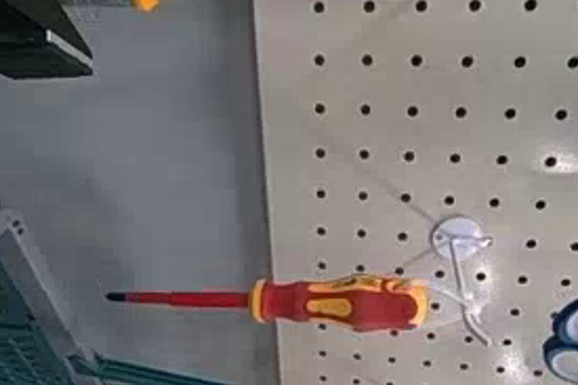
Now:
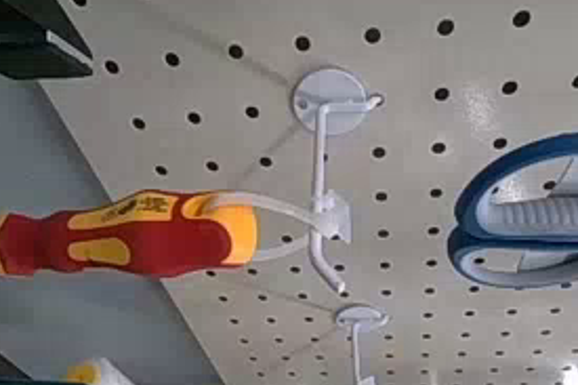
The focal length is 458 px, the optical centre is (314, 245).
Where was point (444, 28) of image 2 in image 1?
[539, 205]
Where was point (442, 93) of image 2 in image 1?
[531, 243]
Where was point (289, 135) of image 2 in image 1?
[422, 255]
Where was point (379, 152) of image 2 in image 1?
[481, 276]
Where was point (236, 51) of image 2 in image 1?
[406, 198]
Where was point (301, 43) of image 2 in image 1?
[448, 200]
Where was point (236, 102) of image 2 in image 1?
[395, 228]
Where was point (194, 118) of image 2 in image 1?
[361, 234]
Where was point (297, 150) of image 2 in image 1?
[425, 266]
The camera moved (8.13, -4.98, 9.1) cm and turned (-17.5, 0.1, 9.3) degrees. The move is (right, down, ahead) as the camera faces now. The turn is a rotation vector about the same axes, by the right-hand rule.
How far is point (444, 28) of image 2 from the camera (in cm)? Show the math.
Match in image 1: (539, 205)
Lens distortion: small
Without the rotation = (539, 205) rotated by (17.5, -0.1, -9.3) degrees = (536, 15)
Disparity in x = 536 − 444 = 92 px
Pixels from centre = 536 − 314 = 222 px
Depth = (focal length × move right − pixels from centre × move ahead) ÷ disparity = (458 × 8.13 − 222 × 9.1) ÷ 92 = (3723.54 − 2020.2) ÷ 92 = 1703.34 ÷ 92 = 18.5 cm
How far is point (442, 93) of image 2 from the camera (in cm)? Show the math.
Match in image 1: (531, 243)
Lens distortion: small
Without the rotation = (531, 243) rotated by (17.5, -0.1, -9.3) degrees = (528, 61)
Disparity in x = 528 − 442 = 86 px
Pixels from centre = 528 − 314 = 214 px
Depth = (focal length × move right − pixels from centre × move ahead) ÷ disparity = (458 × 8.13 − 214 × 9.1) ÷ 86 = (3723.54 − 1947.4) ÷ 86 = 1776.14 ÷ 86 = 20.7 cm
